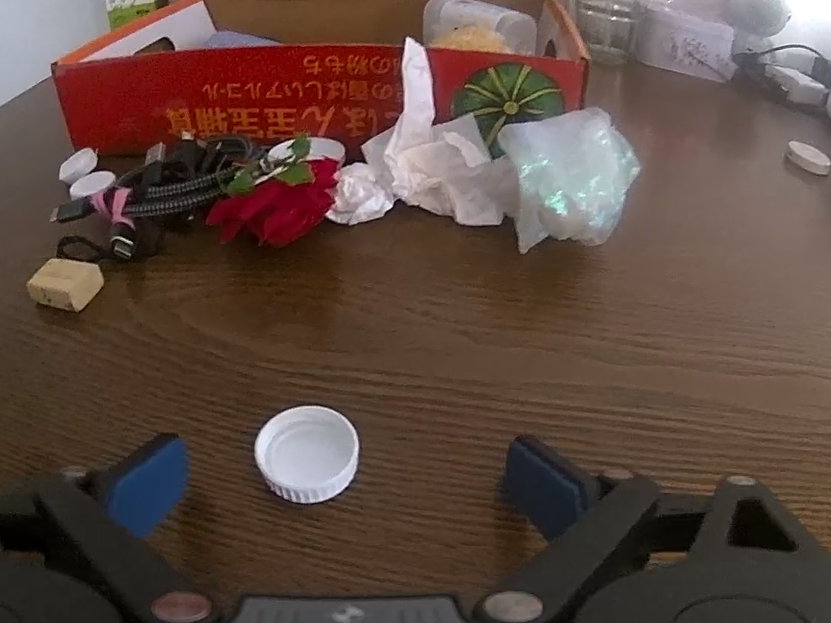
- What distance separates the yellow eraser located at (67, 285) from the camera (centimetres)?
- Approximately 23 centimetres
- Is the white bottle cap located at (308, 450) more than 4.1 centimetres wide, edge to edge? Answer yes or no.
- No
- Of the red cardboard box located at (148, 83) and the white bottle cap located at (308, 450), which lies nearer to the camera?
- The white bottle cap
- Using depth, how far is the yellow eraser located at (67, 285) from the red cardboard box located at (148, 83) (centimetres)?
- Approximately 15 centimetres
